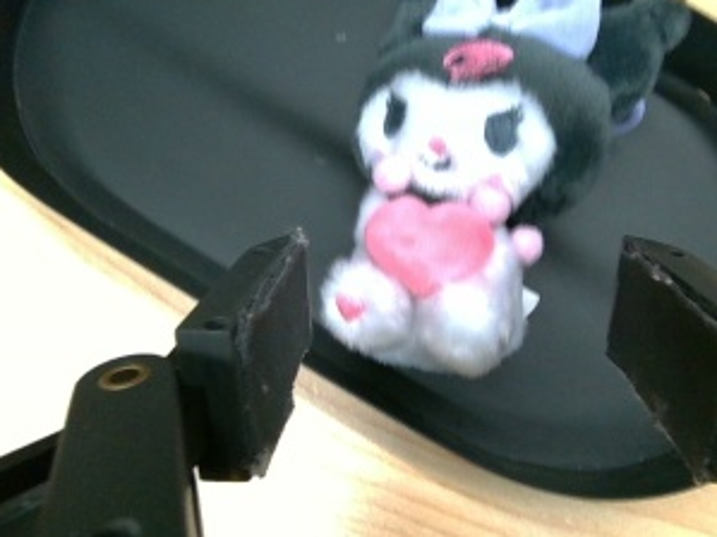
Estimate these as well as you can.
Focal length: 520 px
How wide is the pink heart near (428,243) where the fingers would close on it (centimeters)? 2.8 centimeters or so.
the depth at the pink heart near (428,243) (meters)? It's 0.125 meters away.
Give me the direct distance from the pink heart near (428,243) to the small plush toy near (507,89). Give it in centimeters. 4.5 centimeters
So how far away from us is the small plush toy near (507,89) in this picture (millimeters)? That's 133 millimeters.
